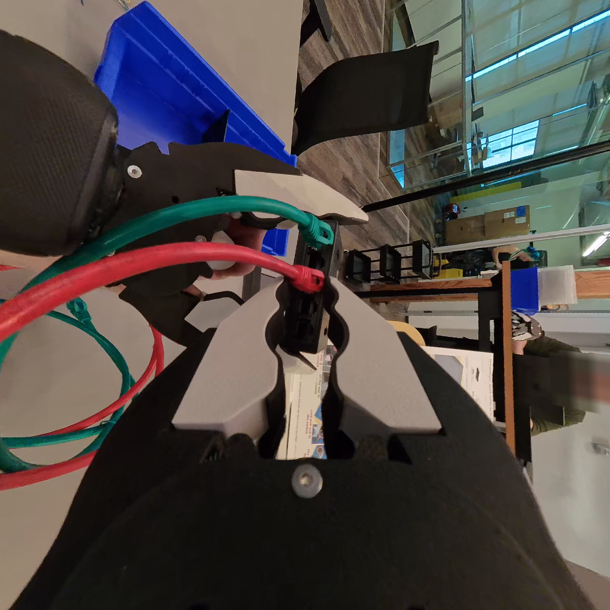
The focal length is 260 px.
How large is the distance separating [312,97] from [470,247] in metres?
3.34

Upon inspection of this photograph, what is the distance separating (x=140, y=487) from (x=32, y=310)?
58 millimetres

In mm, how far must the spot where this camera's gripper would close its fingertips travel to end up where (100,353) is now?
335

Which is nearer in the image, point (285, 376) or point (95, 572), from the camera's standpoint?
point (95, 572)

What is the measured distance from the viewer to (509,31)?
403.6 centimetres

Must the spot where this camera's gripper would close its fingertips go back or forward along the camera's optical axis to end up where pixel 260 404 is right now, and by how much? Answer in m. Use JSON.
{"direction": "back", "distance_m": 0.084}

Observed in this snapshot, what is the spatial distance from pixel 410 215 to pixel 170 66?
4482mm

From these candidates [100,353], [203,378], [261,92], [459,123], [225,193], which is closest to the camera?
[203,378]

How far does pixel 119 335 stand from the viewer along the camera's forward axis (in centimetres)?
35.3

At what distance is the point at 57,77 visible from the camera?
5.4 cm

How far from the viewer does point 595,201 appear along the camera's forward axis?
3737 mm

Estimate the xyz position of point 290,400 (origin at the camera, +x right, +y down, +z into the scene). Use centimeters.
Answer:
(-2.1, 13.7, 36.5)

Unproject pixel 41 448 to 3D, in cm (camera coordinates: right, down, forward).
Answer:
(-30.0, 16.4, 29.1)

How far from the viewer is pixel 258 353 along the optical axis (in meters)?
0.08

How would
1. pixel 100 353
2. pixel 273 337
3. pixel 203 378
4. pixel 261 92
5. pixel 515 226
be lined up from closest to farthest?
pixel 203 378, pixel 273 337, pixel 100 353, pixel 261 92, pixel 515 226

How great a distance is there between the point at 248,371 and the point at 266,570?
45 millimetres

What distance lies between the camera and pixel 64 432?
20.8 centimetres

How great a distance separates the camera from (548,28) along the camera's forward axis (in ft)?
12.93

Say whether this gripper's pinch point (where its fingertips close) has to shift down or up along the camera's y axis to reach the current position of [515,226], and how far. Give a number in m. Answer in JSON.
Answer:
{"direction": "up", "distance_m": 1.518}

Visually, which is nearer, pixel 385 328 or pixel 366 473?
pixel 366 473

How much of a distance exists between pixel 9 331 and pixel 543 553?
4.98 inches

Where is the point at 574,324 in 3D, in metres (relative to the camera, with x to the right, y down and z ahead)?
(2.971, 0.215, 2.817)

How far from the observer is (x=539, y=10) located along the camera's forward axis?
12.397 ft

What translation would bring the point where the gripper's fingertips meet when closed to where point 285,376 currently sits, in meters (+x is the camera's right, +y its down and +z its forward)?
(-0.028, 0.115, 0.207)

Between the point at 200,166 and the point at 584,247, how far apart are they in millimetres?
5913

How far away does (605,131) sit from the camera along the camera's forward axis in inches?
137.46

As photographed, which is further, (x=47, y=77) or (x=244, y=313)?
(x=244, y=313)
